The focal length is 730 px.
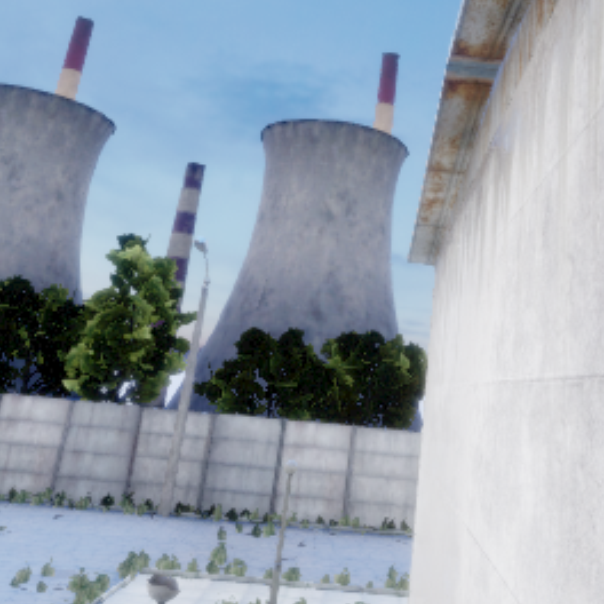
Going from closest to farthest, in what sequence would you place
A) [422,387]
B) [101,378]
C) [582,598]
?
1. [582,598]
2. [101,378]
3. [422,387]

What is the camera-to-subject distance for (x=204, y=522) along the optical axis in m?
30.8

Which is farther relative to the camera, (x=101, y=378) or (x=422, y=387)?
(x=422, y=387)

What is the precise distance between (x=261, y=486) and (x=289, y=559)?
281 inches

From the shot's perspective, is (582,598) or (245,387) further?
(245,387)

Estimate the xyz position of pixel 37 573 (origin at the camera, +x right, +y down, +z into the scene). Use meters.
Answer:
(-6.47, 6.53, 22.24)

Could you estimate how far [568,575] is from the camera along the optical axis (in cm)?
392

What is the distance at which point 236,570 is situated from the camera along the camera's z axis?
894 inches

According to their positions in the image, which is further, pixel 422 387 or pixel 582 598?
pixel 422 387

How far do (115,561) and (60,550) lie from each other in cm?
201

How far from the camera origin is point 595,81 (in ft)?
12.3

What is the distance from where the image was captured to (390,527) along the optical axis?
3166cm

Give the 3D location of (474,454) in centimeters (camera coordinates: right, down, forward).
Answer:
(178, 145, 765)

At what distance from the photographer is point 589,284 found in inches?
147

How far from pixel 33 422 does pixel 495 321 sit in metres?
29.7

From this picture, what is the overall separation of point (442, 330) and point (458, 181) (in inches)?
104

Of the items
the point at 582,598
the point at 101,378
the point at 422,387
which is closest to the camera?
the point at 582,598

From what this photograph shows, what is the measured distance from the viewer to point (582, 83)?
406 centimetres

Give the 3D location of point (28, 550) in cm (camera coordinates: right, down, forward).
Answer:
(-749, 663, 2469)

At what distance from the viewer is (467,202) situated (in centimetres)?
1020

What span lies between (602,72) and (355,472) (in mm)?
29550

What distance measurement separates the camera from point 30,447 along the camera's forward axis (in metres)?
33.5

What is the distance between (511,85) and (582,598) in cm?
481
